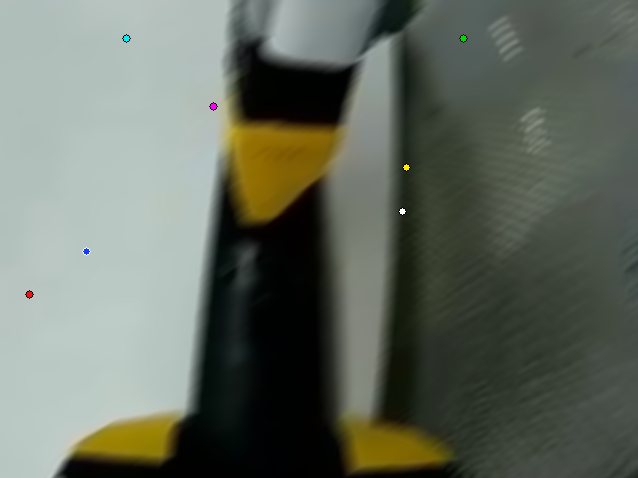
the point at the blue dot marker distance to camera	15.9 cm
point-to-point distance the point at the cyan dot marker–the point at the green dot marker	19.7 cm
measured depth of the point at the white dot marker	20.4 cm
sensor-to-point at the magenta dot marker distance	21.1 cm
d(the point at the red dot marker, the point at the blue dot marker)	2.8 cm
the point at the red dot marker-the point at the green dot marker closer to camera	the point at the red dot marker
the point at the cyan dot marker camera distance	24.6 cm
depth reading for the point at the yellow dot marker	21.4 cm
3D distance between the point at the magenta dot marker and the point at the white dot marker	10.2 cm
